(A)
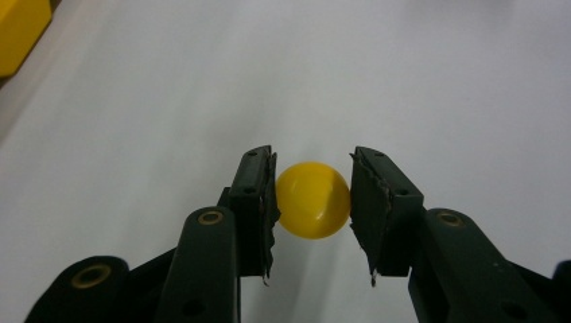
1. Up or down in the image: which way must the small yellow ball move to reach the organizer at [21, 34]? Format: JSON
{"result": "up"}
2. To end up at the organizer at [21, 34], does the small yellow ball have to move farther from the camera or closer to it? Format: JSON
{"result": "farther"}
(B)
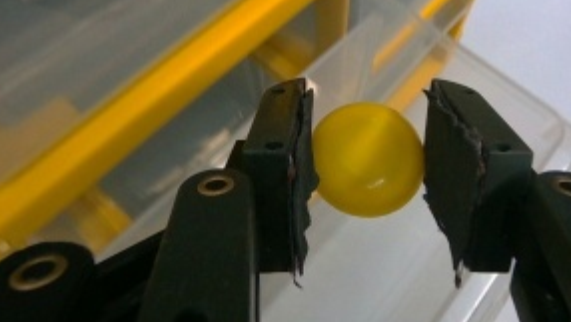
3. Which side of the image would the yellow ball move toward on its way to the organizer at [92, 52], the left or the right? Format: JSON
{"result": "left"}
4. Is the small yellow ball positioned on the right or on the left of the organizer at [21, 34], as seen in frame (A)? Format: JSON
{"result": "right"}
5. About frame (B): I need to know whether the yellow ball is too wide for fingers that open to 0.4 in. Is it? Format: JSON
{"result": true}
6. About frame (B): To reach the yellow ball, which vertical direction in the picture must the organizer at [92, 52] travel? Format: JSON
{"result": "down"}
